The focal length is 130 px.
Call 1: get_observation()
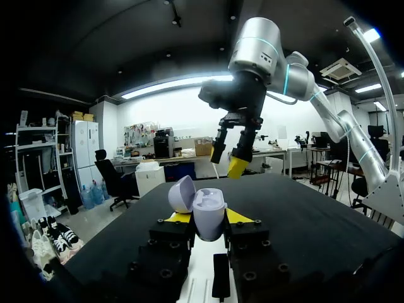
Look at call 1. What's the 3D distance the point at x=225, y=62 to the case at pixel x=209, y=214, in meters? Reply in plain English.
Roughly 3.48 metres.
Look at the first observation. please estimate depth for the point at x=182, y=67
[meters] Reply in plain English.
It's roughly 2.64 metres from the lens.
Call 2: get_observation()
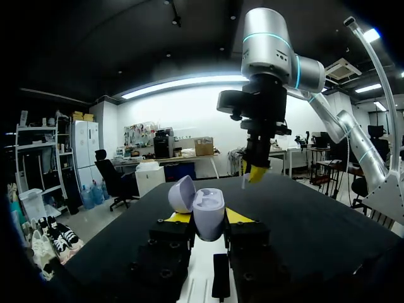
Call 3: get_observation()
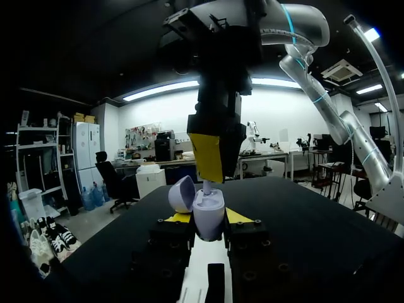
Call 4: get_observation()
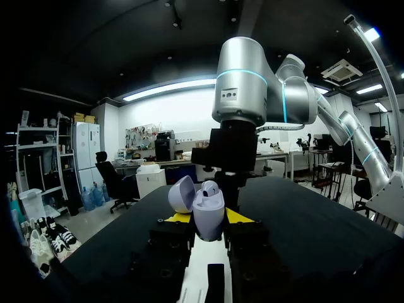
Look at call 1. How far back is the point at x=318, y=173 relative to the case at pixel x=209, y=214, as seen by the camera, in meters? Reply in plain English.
Just about 2.47 metres.
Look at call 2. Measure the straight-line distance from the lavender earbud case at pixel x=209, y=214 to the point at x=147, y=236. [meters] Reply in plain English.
0.25 metres
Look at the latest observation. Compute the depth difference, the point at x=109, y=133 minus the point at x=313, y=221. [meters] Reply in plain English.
2.59 metres.
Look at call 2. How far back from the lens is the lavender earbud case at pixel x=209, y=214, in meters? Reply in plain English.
About 0.11 metres.
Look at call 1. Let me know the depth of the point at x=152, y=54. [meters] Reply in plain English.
I'd estimate 2.16 metres.
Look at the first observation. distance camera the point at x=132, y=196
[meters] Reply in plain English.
2.15 metres or so.
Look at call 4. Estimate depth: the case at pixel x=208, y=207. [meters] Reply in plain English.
Around 0.11 metres.
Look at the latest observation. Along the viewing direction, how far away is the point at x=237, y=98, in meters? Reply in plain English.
Approximately 0.18 metres.
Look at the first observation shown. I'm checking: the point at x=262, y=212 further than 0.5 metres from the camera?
no
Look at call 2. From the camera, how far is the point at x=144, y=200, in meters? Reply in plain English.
Depth: 0.48 metres.
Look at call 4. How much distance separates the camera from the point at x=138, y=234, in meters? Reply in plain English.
That's 0.26 metres.
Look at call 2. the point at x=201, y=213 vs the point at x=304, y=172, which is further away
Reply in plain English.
The point at x=304, y=172 is further away.
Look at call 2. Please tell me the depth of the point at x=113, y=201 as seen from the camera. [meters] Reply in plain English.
I'd say 2.17 metres.
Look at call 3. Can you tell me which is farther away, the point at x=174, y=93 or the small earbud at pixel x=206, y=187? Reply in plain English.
The more distant is the point at x=174, y=93.
